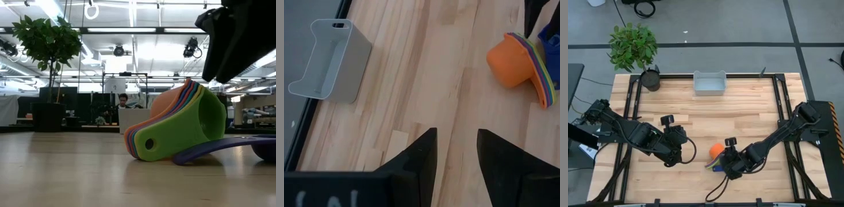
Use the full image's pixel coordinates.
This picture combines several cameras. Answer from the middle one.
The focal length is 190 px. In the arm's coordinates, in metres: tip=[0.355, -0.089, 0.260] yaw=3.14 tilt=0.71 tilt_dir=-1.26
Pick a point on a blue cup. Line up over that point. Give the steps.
Blue cup: at (556, 51)
Spot straight below the gripper: (483, 157)
Offset right in the picture ≈ 0.147 m
Offset up in the picture ≈ 0.181 m
Picture right, in the arm's axes = (cos(yaw), sin(yaw)) = (cos(3.14), sin(3.14)) = (-1.000, 0.002)
Picture up, in the arm's axes = (-sin(yaw), cos(yaw)) = (-0.002, -1.000)
Move = offset right · picture right + offset up · picture up = 0.147 · (-1.000, 0.002) + 0.181 · (-0.002, -1.000) = (-0.147, -0.181) m
New position = tip + move = (0.355, -0.089) + (-0.147, -0.181) = (0.208, -0.270) m
Length of the move = √((-0.147)² + (-0.181)²) = 0.233 m
Lined up already (within 0.02 m)? 0.233 ≥ 0.02, so no
